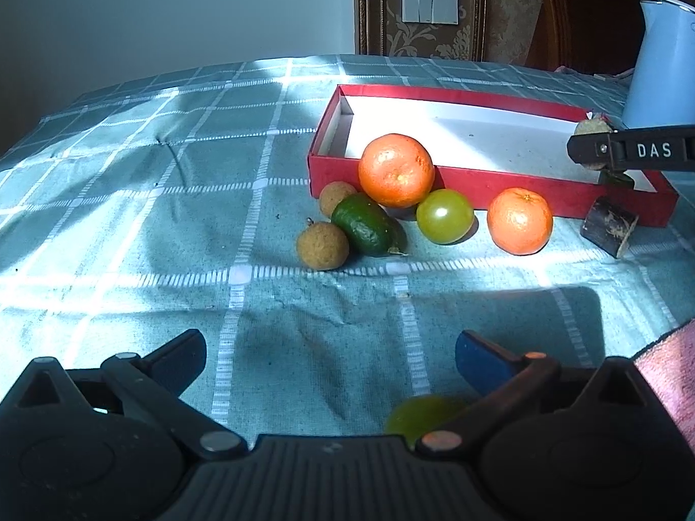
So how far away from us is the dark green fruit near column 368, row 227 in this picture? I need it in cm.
21.0 cm
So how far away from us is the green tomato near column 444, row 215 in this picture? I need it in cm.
21.6 cm
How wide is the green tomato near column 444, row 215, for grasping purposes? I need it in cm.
3.4 cm
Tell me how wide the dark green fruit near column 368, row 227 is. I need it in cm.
2.7 cm
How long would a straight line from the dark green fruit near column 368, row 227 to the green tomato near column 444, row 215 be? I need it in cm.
4.7 cm
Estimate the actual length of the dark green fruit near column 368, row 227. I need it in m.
0.042 m
